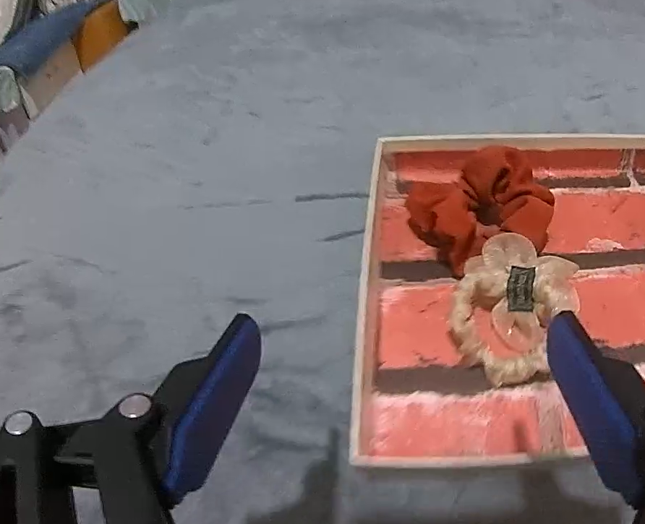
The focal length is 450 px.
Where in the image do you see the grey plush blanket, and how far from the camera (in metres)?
(182, 153), 0.412 metres

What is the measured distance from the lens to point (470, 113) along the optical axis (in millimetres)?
388

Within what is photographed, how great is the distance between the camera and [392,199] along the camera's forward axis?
1.051 ft

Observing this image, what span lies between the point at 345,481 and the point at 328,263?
0.467ft

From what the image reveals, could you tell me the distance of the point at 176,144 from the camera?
0.427 m

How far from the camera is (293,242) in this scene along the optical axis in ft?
1.018

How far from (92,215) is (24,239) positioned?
3.25 inches

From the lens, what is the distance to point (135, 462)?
0.223 feet

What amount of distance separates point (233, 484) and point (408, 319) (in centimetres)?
13.4

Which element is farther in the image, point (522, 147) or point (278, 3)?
point (278, 3)

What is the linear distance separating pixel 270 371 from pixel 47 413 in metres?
0.157

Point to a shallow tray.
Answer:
(364, 298)

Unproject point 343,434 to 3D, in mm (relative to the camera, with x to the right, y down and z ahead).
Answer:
(8, 87, 213)

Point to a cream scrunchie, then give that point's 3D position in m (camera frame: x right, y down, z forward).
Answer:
(509,306), at (0.100, 0.026, 0.226)

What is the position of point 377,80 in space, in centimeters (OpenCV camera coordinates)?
(5.7, -19.8, 45.8)

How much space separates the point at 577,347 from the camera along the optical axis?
9.2 cm

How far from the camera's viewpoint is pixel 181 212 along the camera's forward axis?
1.152ft

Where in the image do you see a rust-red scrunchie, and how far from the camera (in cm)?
(476,204), 25.8 cm

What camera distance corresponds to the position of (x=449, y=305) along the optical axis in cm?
25.2

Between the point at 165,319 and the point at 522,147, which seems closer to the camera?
the point at 165,319

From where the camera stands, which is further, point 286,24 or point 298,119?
point 286,24
